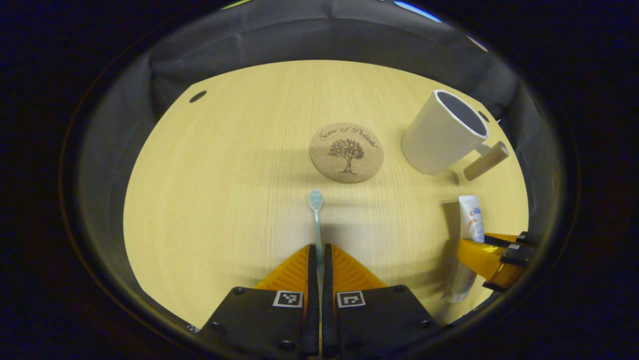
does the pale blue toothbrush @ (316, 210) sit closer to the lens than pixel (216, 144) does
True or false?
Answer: True
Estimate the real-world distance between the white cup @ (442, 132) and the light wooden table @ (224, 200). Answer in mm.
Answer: 252 mm
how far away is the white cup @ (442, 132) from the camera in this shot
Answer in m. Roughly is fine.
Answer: 0.11 m
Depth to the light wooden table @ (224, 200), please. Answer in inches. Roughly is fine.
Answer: 7 in
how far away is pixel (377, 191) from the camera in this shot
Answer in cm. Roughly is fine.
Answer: 17 cm
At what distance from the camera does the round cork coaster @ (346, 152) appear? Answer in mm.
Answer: 189 mm
